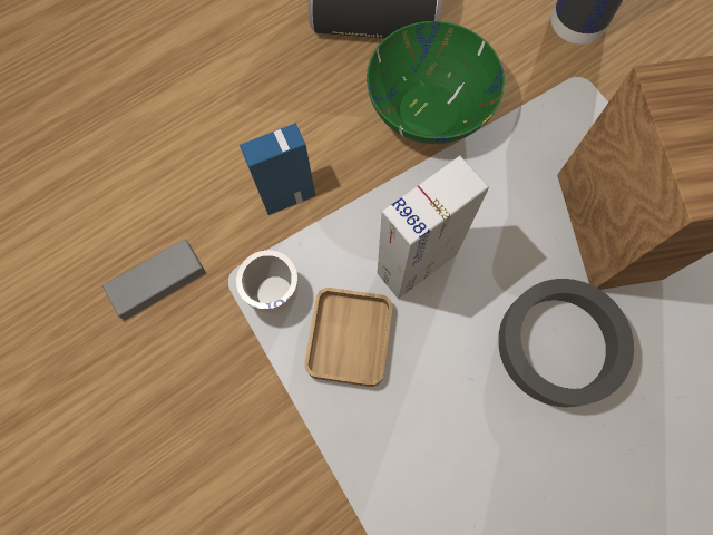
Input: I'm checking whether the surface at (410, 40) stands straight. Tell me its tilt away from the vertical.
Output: 23 degrees
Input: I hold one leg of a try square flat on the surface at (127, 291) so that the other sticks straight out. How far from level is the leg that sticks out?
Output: 90 degrees
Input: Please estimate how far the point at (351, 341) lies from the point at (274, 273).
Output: 8.7 cm
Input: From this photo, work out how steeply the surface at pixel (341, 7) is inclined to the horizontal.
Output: 57 degrees
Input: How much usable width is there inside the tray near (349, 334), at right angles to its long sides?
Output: 5.8 cm
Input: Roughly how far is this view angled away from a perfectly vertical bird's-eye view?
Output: 18 degrees
